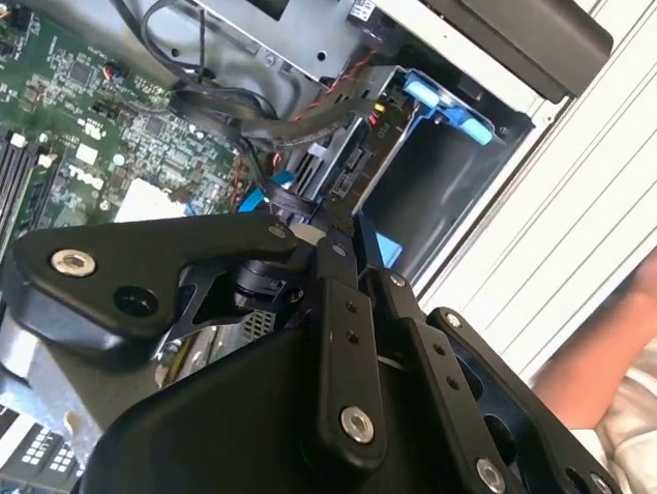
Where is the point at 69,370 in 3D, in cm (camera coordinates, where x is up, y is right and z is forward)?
(-1.9, -4.1, 6.4)

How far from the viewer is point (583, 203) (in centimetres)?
39.4

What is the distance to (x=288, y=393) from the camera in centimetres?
7.3

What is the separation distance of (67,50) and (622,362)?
71.2 centimetres

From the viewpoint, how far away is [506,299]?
0.43 m

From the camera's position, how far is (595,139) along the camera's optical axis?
36.9 cm

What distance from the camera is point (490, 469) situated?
6.6 centimetres

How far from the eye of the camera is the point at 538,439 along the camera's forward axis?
85 mm

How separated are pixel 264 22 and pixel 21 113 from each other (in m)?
0.21

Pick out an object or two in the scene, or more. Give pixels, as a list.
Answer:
- black disk wire (258,131)

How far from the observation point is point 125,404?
64mm

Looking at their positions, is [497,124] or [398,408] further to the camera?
[497,124]

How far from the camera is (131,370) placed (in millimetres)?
69

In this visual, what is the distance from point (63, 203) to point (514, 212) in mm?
396

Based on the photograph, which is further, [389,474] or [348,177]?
[348,177]

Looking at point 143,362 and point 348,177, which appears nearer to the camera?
point 143,362

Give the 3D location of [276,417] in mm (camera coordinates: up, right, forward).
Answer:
(-28, -9, 67)

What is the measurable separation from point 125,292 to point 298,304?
52 mm
